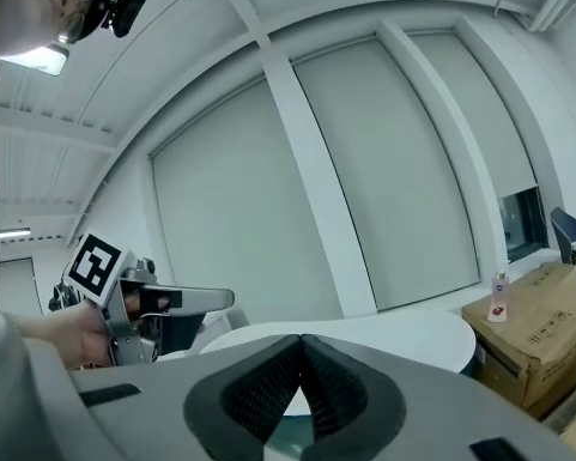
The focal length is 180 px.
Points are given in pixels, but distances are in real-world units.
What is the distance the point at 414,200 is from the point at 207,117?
1.981 metres

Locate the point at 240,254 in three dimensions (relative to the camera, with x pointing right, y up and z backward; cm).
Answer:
(-40.1, -19.6, -147.7)

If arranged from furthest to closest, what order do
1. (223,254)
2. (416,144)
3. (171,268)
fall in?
1. (171,268)
2. (223,254)
3. (416,144)

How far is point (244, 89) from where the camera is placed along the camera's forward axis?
4.827 feet

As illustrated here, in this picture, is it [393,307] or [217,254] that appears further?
[217,254]

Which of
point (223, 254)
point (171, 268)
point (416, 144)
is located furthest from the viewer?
point (171, 268)

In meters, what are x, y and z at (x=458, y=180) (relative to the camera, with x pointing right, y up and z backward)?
(1.158, 0.378, -0.940)

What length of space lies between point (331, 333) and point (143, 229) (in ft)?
6.778

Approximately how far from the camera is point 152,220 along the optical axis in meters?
1.748

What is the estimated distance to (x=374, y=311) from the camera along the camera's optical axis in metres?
0.978

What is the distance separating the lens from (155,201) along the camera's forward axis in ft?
6.014

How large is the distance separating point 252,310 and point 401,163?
1.631m

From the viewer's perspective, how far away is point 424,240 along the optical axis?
1032 mm

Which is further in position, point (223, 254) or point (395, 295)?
point (223, 254)

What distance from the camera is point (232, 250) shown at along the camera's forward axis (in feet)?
4.925

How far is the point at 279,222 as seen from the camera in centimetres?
136.5

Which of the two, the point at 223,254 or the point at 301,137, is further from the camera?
the point at 223,254

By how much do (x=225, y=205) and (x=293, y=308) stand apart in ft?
3.374

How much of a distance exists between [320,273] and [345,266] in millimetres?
266

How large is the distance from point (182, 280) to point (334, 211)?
1667 millimetres

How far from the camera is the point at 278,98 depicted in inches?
47.26

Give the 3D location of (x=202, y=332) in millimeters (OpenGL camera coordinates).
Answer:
(-594, -684, -1068)

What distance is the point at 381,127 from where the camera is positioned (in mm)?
1130
